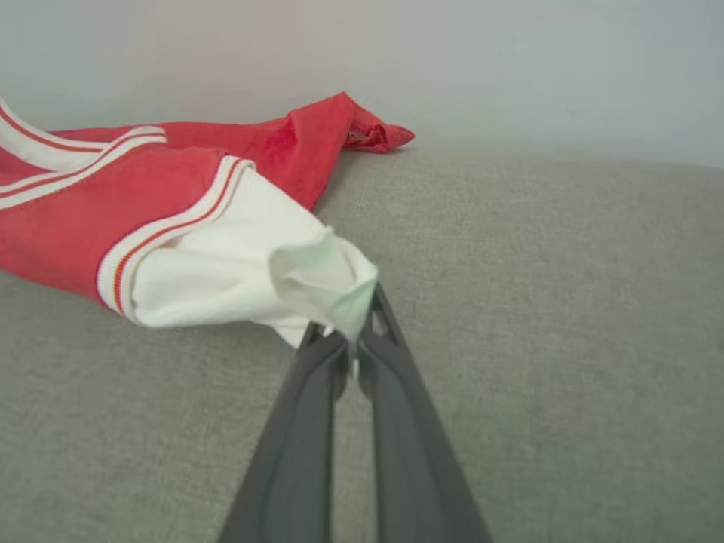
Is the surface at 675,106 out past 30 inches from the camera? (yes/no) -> No.
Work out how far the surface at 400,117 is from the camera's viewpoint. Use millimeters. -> 429 millimeters.
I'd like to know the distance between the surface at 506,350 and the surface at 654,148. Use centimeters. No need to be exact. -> 39 centimeters.
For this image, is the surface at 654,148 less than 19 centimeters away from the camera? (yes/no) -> No.
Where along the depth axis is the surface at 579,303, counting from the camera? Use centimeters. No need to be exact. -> 19 centimeters.
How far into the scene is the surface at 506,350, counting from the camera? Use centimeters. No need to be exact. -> 18 centimeters.
